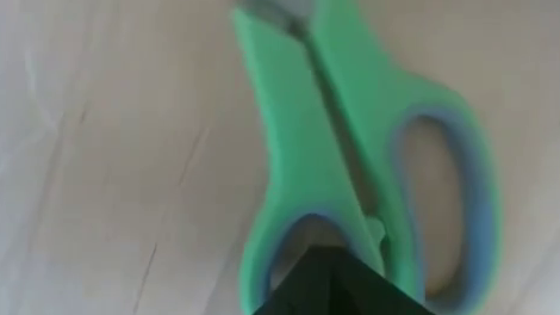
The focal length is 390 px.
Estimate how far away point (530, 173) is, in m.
0.114
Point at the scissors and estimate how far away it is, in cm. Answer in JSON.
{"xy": [313, 54], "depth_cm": 9.8}
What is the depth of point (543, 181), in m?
0.116
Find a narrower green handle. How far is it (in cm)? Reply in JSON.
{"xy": [309, 190], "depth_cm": 10.7}
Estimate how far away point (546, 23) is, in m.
0.100
